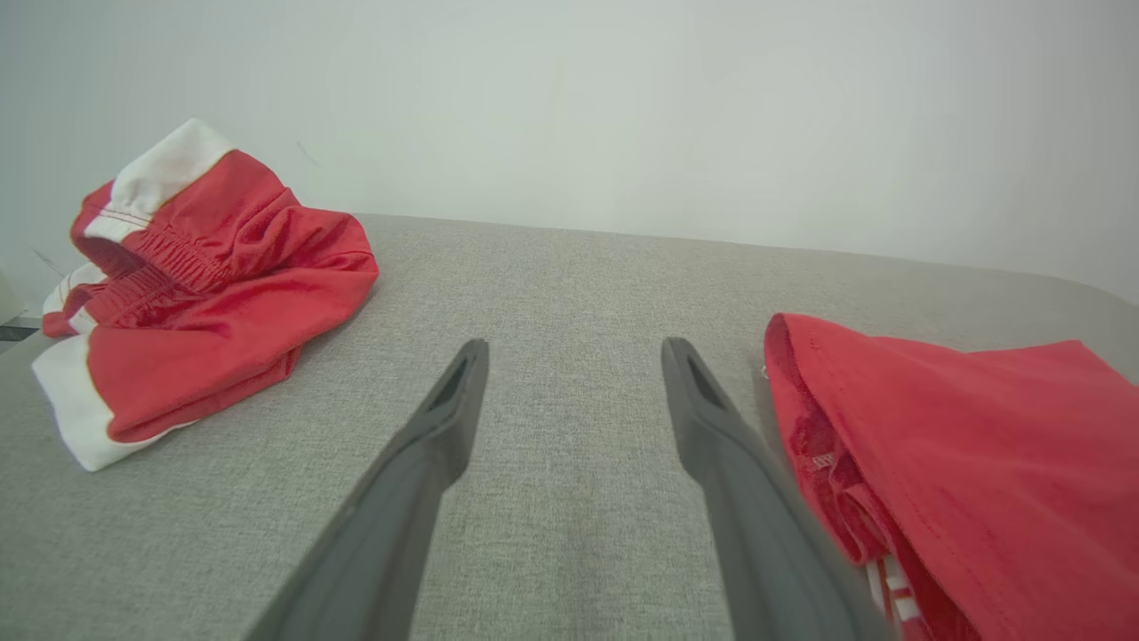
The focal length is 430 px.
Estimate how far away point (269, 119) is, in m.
0.531
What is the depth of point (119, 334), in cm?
19.1
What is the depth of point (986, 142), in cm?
54.6
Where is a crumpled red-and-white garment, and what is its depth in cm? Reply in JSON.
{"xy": [214, 293], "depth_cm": 21.9}
